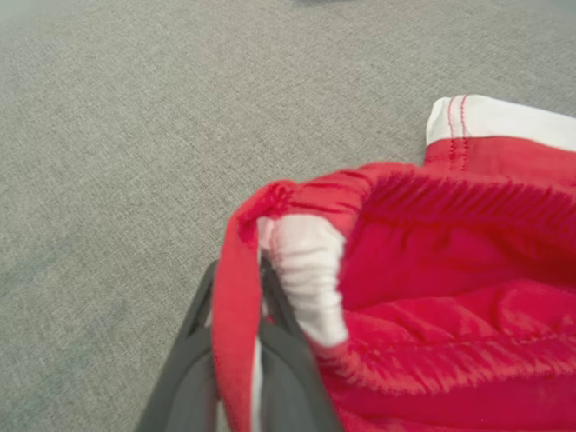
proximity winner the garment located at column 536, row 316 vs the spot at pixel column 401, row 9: the garment located at column 536, row 316
